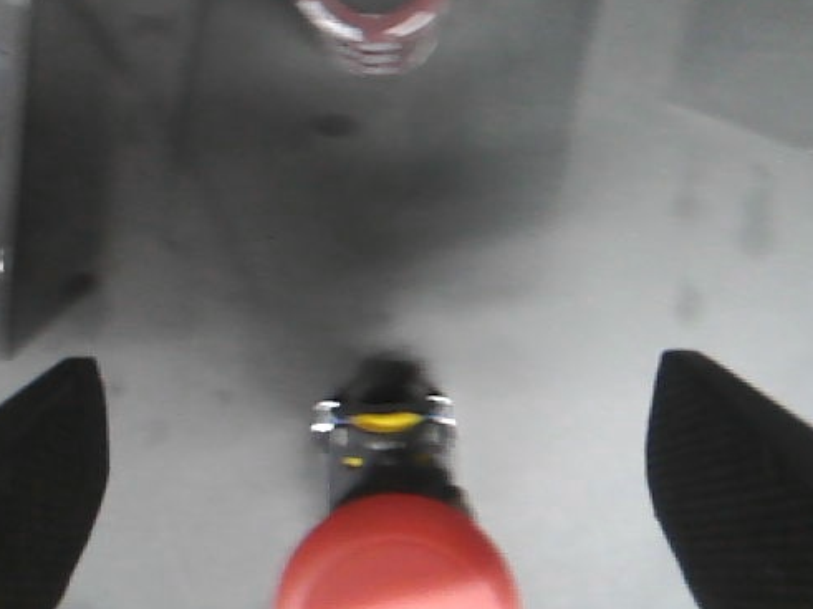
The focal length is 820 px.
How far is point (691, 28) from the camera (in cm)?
20.4
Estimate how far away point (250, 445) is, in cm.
20.4
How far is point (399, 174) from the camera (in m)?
0.204
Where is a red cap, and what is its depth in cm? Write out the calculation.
Location: (396, 565)
Edges: (287, 566), (505, 566)
Size in the image = 505 - 287 = 218 px
Real size ≈ 3.4 cm
Distance = focal length · real size / size in the image = 820 · 3.4 / 218 = 12.8 cm
